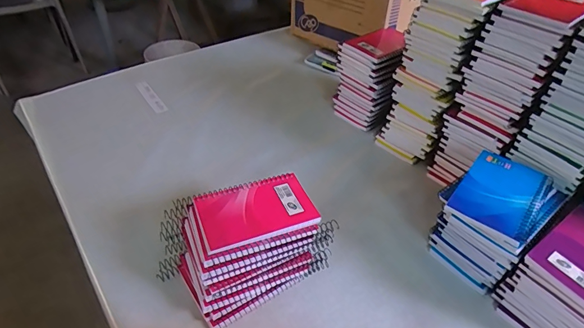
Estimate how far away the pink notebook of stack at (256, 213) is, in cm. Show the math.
Endpoints: (199, 227), (308, 196)
Actual span ~ 13.2 cm
Span in the image = sqrt((308 - 199)**2 + (227 - 196)**2) = 113 px
Focal length ~ 370 px
Depth = focal length * actual span / span in the image = 370 * 13.2 / 113 = 43.2 cm
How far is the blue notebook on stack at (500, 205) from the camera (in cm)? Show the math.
Endpoints: (462, 178), (533, 222)
Actual span ~ 10.0 cm
Span in the image = sqrt((533 - 462)**2 + (222 - 178)**2) = 84 px
Depth = focal length * actual span / span in the image = 370 * 10.0 / 84 = 44.0 cm
